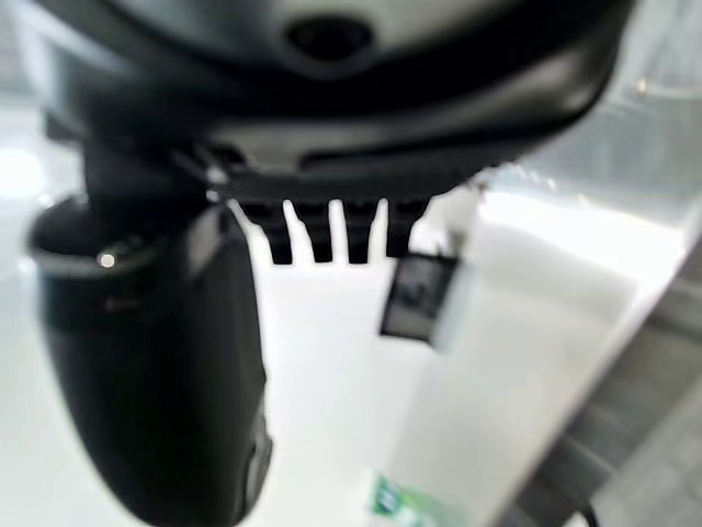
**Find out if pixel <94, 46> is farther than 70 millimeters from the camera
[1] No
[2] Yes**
[1] No

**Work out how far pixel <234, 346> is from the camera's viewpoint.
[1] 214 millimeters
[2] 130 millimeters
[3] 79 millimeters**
[3] 79 millimeters

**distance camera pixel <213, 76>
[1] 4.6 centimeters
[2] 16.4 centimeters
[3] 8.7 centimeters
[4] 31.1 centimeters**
[1] 4.6 centimeters

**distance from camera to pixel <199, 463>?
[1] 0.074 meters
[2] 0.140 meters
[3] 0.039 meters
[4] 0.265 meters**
[1] 0.074 meters

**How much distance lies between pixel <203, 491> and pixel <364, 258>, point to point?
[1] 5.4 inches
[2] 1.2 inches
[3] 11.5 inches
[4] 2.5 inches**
[1] 5.4 inches

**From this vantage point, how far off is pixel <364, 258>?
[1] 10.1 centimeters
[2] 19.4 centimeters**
[2] 19.4 centimeters

